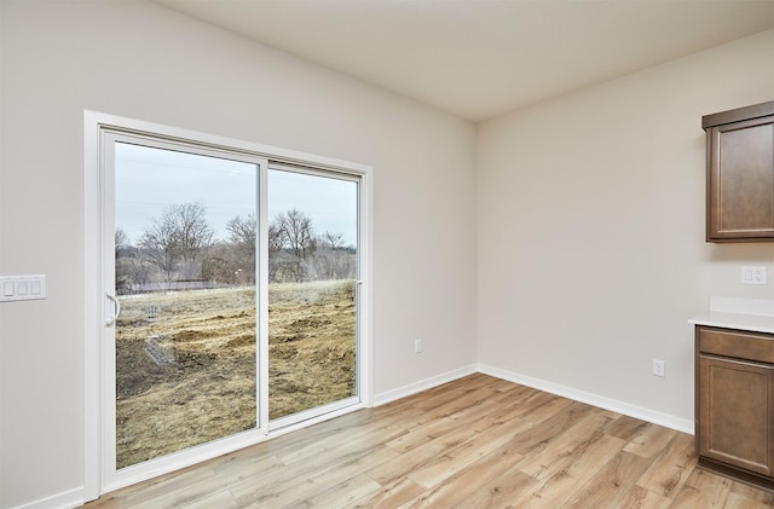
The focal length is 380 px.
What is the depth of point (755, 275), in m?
2.488
